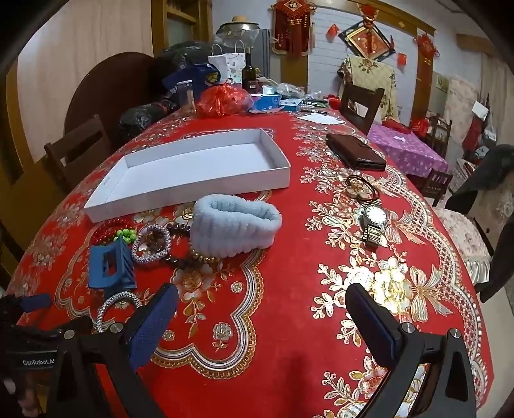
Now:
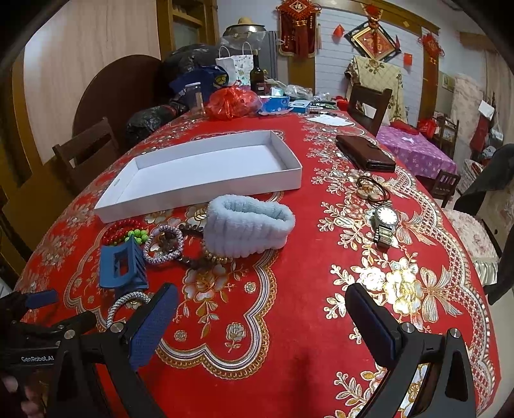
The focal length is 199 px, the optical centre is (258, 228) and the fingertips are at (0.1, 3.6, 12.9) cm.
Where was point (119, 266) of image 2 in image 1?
[108, 266]
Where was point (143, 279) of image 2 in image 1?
[131, 279]
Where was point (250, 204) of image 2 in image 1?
[237, 203]
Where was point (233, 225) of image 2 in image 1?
[219, 225]
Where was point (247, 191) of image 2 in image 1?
[236, 190]
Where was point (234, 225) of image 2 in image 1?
[220, 224]
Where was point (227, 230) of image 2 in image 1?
[213, 229]
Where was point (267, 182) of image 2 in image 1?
[255, 180]
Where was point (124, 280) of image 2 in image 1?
[113, 280]
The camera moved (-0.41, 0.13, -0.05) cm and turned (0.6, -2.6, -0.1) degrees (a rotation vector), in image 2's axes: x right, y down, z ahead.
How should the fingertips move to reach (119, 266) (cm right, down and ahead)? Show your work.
Same point in image 1: (108, 266)
Lens distortion: too large to triangulate
Depth by eye: about 18.1 cm
Right of the camera: about -15.6 cm
Down from the camera: about 4.2 cm
Offset = (right, down, depth) - fingertips = (-15.6, 4.2, 18.1) - (0.1, 3.6, 12.9) = (-15.7, 0.6, 5.2) cm
Between the fingers? no
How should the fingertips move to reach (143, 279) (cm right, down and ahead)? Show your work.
Same point in image 1: (131, 279)
Lens distortion: too large to triangulate
Depth by eye: about 17.4 cm
Right of the camera: about -11.7 cm
Down from the camera: about 5.2 cm
Offset = (right, down, depth) - fingertips = (-11.7, 5.2, 17.4) - (0.1, 3.6, 12.9) = (-11.8, 1.6, 4.5) cm
Between the fingers? no
